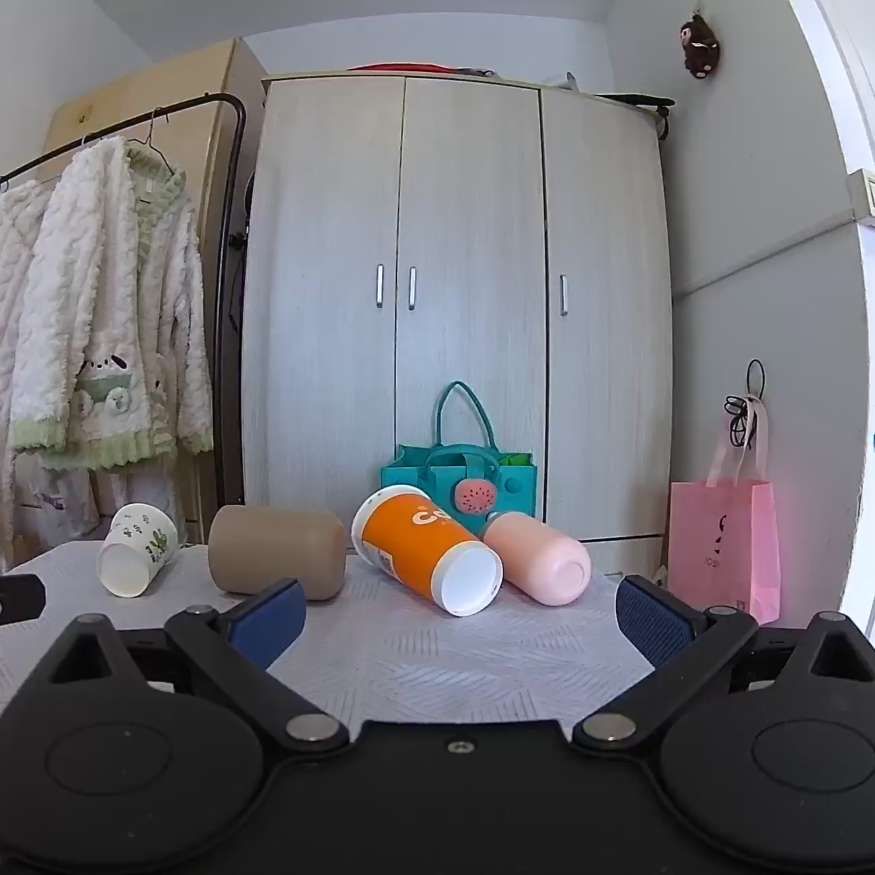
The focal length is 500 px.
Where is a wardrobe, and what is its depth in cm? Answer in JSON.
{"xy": [460, 303], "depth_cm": 108.9}
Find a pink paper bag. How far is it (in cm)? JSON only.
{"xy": [723, 549], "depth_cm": 85.3}
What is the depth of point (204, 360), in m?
0.986
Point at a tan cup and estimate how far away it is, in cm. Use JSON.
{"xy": [278, 550], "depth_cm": 37.3}
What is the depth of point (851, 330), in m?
0.577
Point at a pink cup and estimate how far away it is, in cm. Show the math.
Pixel: (539, 557)
Opposite edges: (518, 588), (551, 527)
Apparent size = √((551 - 518)² + (588 - 527)²) = 69 px
Actual size ≈ 5.8 cm
Distance from the camera = focal length × actual size / apparent size = 500 × 5.8 / 69 = 42.0 cm
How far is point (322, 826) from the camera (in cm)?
4.1
